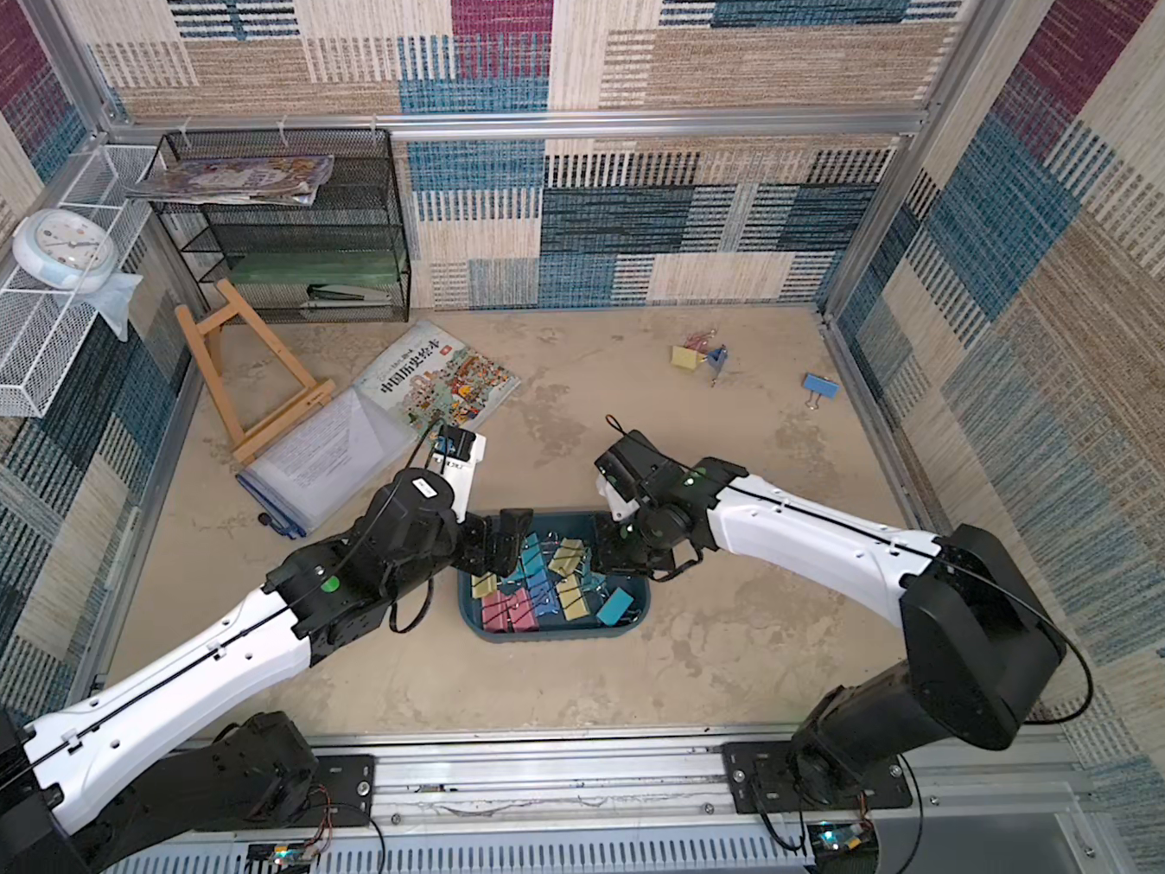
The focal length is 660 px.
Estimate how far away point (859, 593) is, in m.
0.501
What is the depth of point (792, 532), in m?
0.544
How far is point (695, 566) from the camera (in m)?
0.695
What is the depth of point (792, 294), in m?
1.249
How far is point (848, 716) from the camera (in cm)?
60.1
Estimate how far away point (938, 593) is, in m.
0.445
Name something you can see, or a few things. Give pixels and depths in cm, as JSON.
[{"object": "wooden tabletop easel", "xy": [246, 449], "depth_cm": 99.2}, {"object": "magazine on rack top", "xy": [295, 180], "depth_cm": 88.5}, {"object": "black stapler on shelf", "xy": [318, 291], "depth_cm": 112.4}, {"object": "clear mesh document pouch", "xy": [308, 481], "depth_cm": 100.5}, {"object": "black mesh shelf rack", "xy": [338, 256], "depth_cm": 110.5}, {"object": "white round clock", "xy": [81, 252], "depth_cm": 77.2}]
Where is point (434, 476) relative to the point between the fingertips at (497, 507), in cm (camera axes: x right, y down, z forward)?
-5.7, -6.2, -16.8
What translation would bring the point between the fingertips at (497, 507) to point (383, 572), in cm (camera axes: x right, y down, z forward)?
-9.7, 1.3, -20.7
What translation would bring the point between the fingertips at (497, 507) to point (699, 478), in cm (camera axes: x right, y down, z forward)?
19.7, -5.3, -11.9
